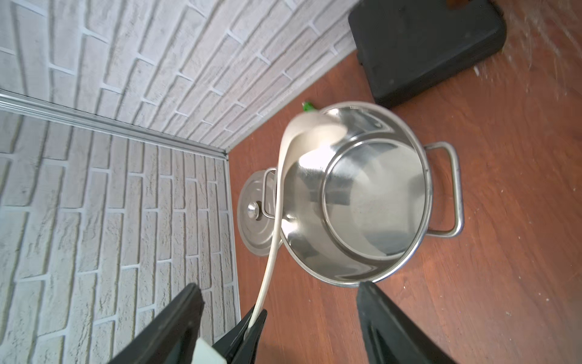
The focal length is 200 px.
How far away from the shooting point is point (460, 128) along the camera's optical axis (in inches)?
13.86

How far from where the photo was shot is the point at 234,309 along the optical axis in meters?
0.781

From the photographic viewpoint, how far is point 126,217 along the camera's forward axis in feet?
2.051

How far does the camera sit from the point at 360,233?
44.5 cm

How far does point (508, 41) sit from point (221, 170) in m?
0.888

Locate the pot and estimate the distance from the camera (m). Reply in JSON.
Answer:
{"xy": [314, 204], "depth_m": 0.502}

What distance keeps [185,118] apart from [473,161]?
747 mm

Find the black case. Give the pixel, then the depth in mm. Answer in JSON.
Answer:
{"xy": [425, 47], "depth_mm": 351}

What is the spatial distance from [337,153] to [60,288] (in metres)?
0.723

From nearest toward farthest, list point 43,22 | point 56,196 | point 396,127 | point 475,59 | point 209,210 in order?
point 396,127 → point 475,59 → point 43,22 → point 56,196 → point 209,210

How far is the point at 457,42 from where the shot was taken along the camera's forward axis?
0.322 m

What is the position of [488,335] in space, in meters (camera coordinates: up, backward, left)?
(-0.215, -0.302, -0.306)

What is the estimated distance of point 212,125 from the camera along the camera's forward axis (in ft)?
2.432

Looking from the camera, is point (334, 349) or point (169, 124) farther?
point (169, 124)

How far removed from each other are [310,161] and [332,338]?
1.241ft

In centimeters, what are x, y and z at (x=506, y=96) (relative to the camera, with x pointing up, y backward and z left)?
(12.0, -31.8, -35.2)

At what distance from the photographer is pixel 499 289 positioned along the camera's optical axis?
30.0 cm

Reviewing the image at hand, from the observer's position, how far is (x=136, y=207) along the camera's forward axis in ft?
2.134

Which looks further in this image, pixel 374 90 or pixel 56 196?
pixel 56 196
